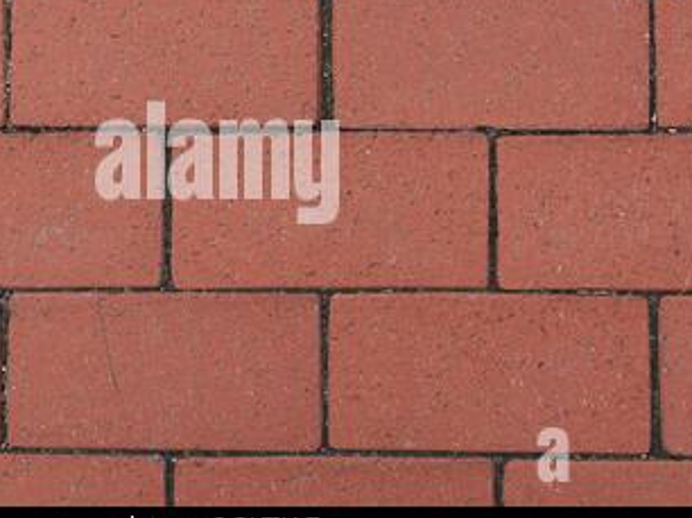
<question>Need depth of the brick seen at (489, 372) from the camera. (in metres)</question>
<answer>1.015 m, roughly.</answer>
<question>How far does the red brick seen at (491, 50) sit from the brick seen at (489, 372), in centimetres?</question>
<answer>Somewhere around 20.3 cm.</answer>
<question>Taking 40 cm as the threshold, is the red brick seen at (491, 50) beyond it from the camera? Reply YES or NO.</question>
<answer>YES.</answer>
